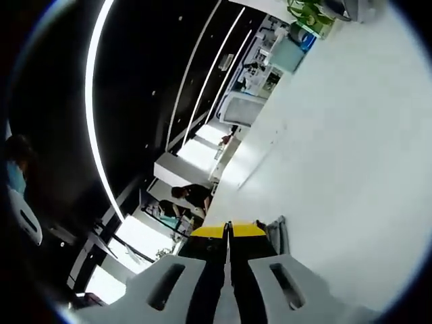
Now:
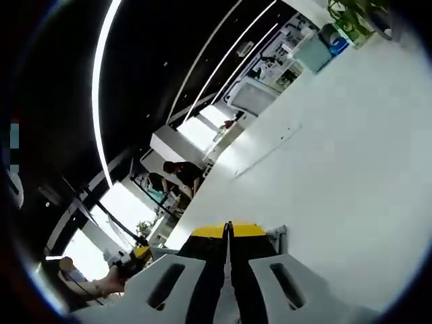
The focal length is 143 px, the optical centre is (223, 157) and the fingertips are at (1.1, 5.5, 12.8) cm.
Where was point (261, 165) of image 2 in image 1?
[260, 171]
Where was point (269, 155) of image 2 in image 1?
[265, 161]
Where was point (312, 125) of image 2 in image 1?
[298, 125]
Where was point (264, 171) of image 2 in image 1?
[263, 176]
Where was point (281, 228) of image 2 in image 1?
[280, 218]
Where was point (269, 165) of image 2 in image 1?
[267, 170]
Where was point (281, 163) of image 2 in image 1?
[276, 166]
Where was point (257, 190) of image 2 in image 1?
[260, 195]
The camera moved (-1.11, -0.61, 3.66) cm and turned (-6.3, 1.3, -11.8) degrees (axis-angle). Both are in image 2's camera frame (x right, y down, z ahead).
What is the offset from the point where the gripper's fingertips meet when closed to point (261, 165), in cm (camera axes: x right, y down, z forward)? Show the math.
Same point in image 1: (260, 171)
Lens distortion: small
Without the rotation = (260, 171) rotated by (6.3, -1.3, 11.8) degrees = (254, 162)
Parallax in x = 254 − 261 = -7 px, too small to triangulate
Depth ≈ 34.9 cm
Right of the camera = (x − centre x) × depth ÷ focal length = (261 − 223) × 34.9 ÷ 143 = 9.3 cm
Down from the camera = (y − centre y) × depth ÷ focal length = (165 − 157) × 34.9 ÷ 143 = 2.0 cm
Offset = (right, down, depth) − fingertips = (9.3, 2.0, 34.9) − (1.1, 5.5, 12.8) = (8.2, -3.5, 22.1) cm
Would the fingertips close on that exact spot? no
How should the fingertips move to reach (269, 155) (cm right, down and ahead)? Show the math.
Same point in image 1: (265, 161)
Lens distortion: small
Without the rotation = (265, 161) rotated by (6.3, -1.3, 11.8) degrees = (261, 154)
Parallax in x = 261 − 269 = -8 px, too small to triangulate
Depth ≈ 34.7 cm
Right of the camera ≈ 11.5 cm
Down from the camera ≈ -0.4 cm
Offset = (right, down, depth) − fingertips = (11.5, -0.4, 34.7) − (1.1, 5.5, 12.8) = (10.4, -5.9, 21.9) cm
Would the fingertips close on that exact spot? no
